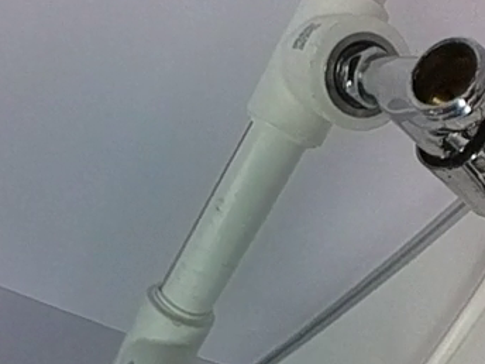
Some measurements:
what's the real distance the white pipe near (262, 164) to the shiny silver faucet near (434, 96)
Reply in plain English.
Answer:
The segment joining the white pipe near (262, 164) and the shiny silver faucet near (434, 96) has a length of 8.8 cm.
I need the width of the white pipe near (262, 164). Reply in plain English.
Answer:
Width-wise, the white pipe near (262, 164) comes in at 2.2 cm.
From end to end, how long is the white pipe near (262, 164)? Reply in plain English.
Answer:
The maximum extent of the white pipe near (262, 164) is roughly 8.1 cm.
Give me the depth of the shiny silver faucet. Reply in plain English.
Answer:
Measured from the camera, the shiny silver faucet is 9.8 cm away.
